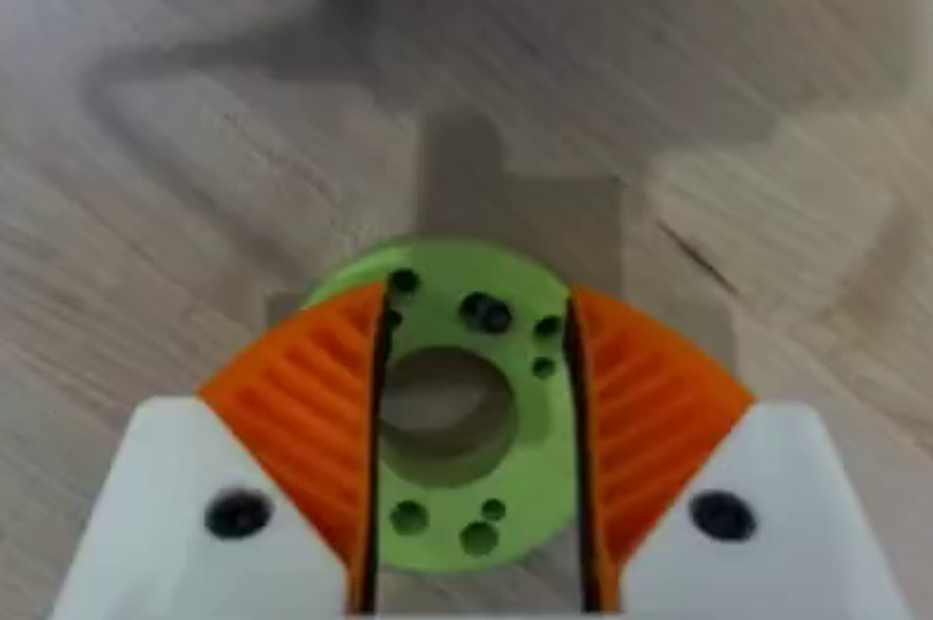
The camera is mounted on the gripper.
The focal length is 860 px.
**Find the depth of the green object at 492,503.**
About 22.7 cm.

